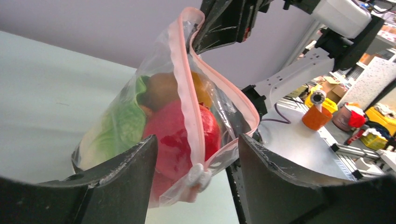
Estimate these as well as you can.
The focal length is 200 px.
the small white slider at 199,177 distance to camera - 138 mm
